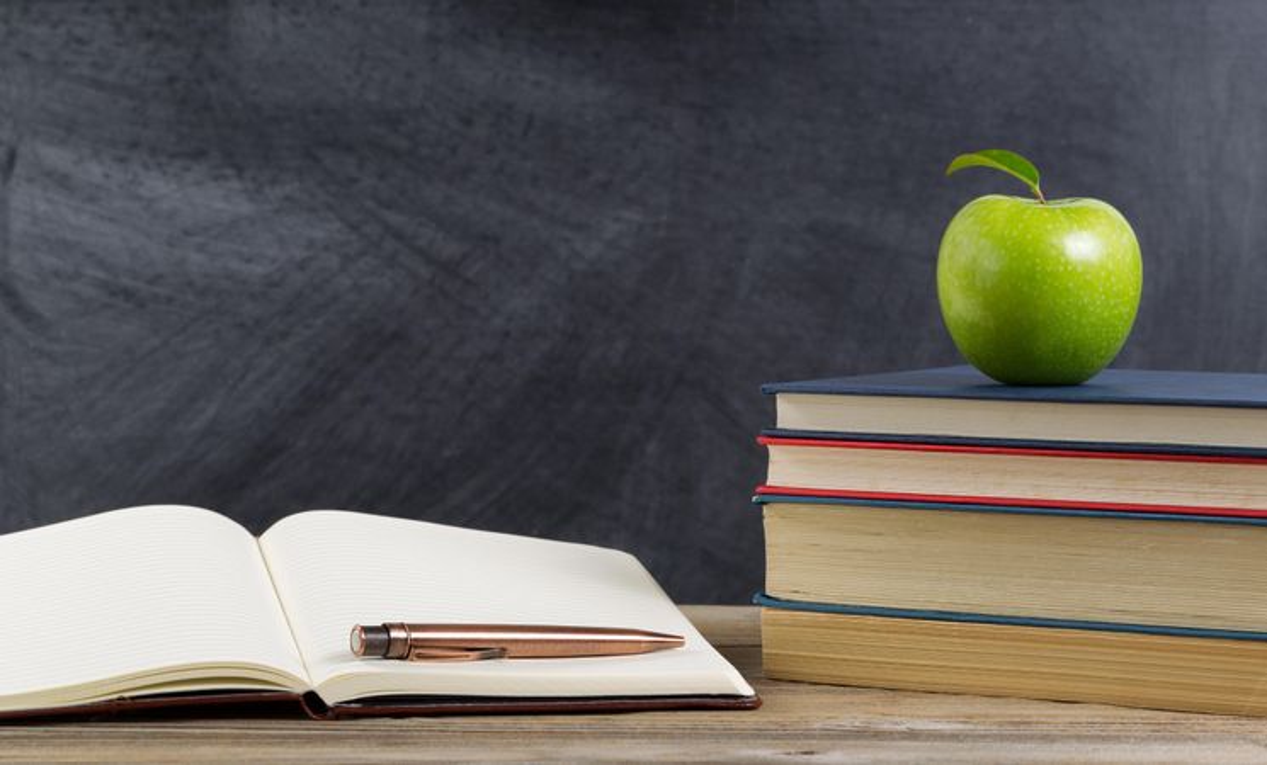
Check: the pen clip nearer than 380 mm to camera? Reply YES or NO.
NO
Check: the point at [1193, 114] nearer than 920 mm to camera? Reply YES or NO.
NO
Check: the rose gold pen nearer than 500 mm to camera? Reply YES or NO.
NO
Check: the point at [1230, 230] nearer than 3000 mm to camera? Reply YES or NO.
YES
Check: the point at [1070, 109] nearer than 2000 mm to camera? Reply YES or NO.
YES
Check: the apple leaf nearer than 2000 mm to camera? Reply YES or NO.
YES
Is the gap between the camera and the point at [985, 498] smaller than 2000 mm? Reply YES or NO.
YES
